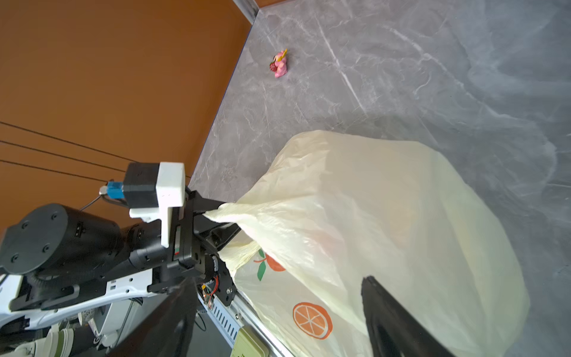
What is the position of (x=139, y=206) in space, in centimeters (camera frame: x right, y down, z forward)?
(-13.0, 2.9, 18.6)

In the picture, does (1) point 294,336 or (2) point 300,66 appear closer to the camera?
(1) point 294,336

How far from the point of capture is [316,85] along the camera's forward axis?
481mm

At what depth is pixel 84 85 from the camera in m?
0.48

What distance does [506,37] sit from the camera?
303 mm

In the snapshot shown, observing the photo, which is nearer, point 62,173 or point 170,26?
point 62,173

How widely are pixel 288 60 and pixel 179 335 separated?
1.962 ft

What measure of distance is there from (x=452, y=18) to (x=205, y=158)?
66.9 centimetres

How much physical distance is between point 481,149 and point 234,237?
372 millimetres

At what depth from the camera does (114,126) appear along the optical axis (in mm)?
546

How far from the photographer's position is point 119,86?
531 millimetres

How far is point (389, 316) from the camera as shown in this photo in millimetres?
71

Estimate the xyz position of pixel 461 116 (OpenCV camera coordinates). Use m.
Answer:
(0.283, -0.082, 0.310)

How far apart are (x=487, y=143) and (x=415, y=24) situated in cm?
25.3

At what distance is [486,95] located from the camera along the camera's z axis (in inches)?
11.78

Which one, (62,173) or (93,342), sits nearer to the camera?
(62,173)

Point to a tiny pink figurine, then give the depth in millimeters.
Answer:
(279, 65), 524 millimeters

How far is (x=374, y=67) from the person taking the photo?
411 mm
